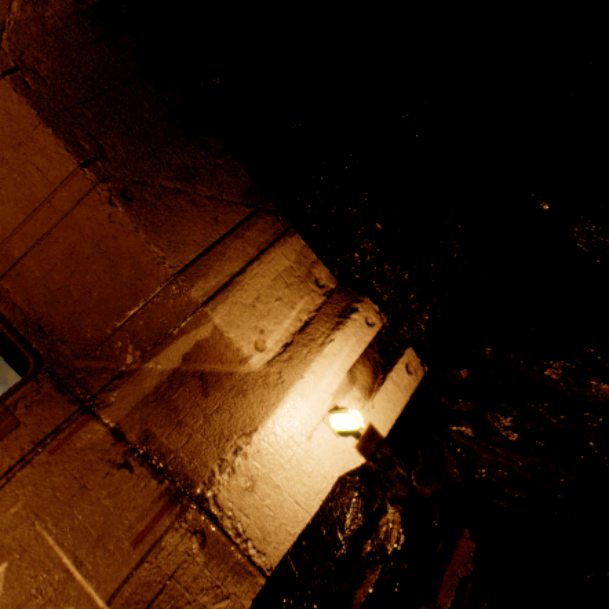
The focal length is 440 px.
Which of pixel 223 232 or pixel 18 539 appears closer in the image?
pixel 18 539

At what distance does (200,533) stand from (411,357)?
164cm

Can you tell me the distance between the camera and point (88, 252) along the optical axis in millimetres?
2304

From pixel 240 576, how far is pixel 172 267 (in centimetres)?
153

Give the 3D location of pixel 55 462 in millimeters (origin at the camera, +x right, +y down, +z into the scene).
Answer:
(-1232, 777, 2064)

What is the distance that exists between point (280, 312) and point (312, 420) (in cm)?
65

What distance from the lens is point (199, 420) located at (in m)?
2.25

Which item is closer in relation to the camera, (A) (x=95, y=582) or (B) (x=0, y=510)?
(A) (x=95, y=582)

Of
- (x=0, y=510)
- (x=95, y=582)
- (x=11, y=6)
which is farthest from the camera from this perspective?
(x=11, y=6)

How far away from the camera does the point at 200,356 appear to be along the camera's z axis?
2445mm

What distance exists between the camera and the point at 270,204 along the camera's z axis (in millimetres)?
2808

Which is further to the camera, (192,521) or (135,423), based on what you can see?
(135,423)

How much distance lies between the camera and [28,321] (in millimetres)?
2354

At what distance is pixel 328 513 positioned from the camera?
2.28 metres

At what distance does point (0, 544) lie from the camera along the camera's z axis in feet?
5.96

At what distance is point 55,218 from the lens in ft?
7.41

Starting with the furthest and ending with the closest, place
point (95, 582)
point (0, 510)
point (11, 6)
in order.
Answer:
point (11, 6) > point (0, 510) > point (95, 582)

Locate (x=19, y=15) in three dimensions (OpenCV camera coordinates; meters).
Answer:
(-1.57, -1.59, 2.22)

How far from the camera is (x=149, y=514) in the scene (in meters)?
1.94

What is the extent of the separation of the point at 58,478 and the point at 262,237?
1.70 m

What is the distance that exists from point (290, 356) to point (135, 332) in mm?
888

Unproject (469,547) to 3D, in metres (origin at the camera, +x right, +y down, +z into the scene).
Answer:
(0.85, 1.28, 2.48)

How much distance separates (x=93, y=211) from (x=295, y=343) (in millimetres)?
1352
